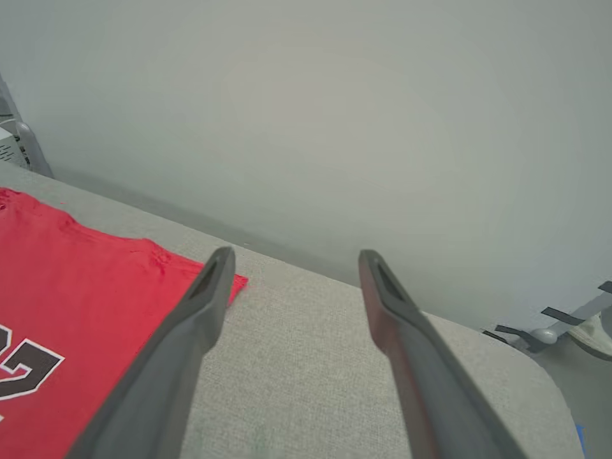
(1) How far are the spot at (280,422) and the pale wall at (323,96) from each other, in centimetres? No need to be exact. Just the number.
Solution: 38
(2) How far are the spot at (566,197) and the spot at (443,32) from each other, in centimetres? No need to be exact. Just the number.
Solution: 26
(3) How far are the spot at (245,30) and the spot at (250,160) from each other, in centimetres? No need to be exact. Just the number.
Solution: 19
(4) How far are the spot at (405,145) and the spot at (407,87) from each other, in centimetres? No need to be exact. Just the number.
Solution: 8
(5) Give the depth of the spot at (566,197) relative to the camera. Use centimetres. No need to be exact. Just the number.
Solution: 41
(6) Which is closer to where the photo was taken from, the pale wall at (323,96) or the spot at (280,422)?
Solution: spot at (280,422)
